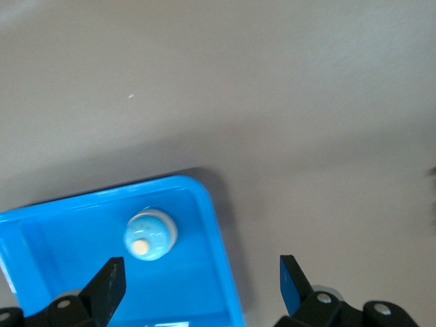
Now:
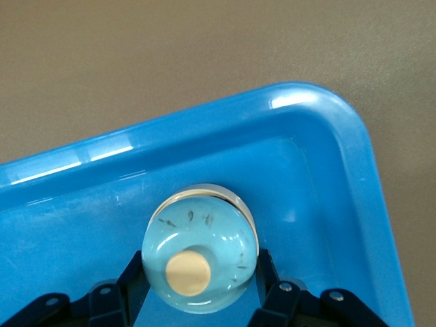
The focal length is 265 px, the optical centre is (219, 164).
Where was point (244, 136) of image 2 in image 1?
[167, 190]
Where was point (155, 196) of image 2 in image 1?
[132, 211]
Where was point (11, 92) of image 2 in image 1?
[65, 160]
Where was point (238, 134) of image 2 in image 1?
[164, 190]
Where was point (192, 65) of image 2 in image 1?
[145, 155]
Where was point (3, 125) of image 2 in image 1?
[63, 175]
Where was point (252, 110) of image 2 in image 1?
[163, 188]
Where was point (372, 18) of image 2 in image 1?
[224, 140]
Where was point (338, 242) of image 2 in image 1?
[208, 236]
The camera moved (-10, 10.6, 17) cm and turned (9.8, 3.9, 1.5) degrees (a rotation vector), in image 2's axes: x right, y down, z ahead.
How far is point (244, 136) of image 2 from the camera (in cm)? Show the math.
Match in image 1: (167, 190)
Lens distortion: small
With the camera's turn undone = (167, 190) rotated by (-9.8, -3.9, -1.5) degrees = (147, 240)
Parallax in y = 240 - 136 = 104 px
Pixels from centre = 240 - 164 = 76 px
Depth = (focal length * move down - pixels from centre * move ahead) / parallax = (265 * 10.6 - 76 * 17) / 104 = (2809 - 1292) / 104 = 1517 / 104 = 14.6 cm
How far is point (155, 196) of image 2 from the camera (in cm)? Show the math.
Match in image 1: (132, 211)
Lens distortion: small
With the camera's turn undone = (132, 211) rotated by (-9.8, -3.9, -1.5) degrees = (109, 264)
Parallax in y = 264 - 196 = 68 px
Pixels from centre = 264 - 164 = 100 px
Depth = (focal length * move down - pixels from centre * move ahead) / parallax = (265 * 10.6 - 100 * 17) / 68 = (2809 - 1700) / 68 = 1109 / 68 = 16.3 cm
